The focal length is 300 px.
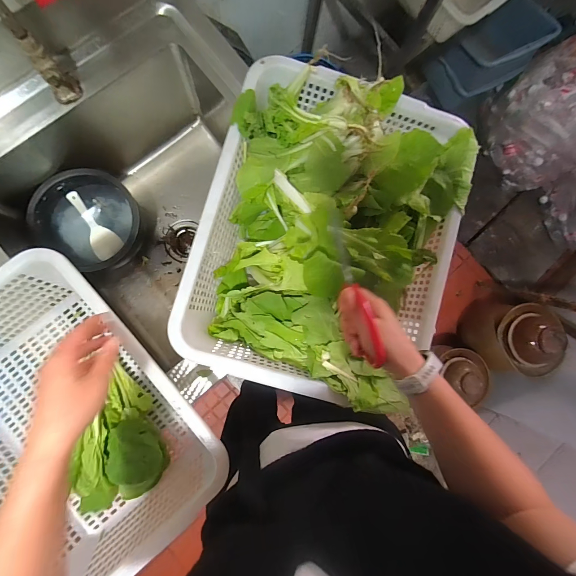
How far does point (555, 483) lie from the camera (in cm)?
89.7

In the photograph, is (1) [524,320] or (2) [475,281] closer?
(1) [524,320]

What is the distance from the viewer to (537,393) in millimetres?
1147

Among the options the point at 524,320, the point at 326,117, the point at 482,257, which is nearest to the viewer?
the point at 326,117

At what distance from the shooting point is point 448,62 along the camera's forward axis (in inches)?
47.49

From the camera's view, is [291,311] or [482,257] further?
[482,257]

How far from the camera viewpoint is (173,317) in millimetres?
423

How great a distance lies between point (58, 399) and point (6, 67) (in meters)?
0.628

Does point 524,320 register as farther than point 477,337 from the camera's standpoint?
No

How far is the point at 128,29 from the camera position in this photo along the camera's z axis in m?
0.595

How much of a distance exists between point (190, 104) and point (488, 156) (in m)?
1.443

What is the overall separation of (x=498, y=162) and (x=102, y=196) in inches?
65.59

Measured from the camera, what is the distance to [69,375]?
0.286 meters

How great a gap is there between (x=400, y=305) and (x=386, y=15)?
138.9cm

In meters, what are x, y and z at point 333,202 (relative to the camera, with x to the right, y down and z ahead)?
(0.067, -0.126, 0.445)

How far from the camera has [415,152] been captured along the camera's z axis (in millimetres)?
460

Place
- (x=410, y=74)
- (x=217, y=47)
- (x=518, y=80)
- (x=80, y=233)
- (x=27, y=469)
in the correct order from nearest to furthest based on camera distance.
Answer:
1. (x=27, y=469)
2. (x=217, y=47)
3. (x=80, y=233)
4. (x=518, y=80)
5. (x=410, y=74)

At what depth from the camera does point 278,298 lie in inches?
18.44

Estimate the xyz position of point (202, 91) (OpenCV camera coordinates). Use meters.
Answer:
(-0.214, -0.493, 0.757)

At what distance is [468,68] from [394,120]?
99.4cm

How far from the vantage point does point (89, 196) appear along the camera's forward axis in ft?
2.402

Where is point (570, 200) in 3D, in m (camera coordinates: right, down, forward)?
(1.300, -0.403, 1.385)

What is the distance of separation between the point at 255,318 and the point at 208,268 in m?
0.107
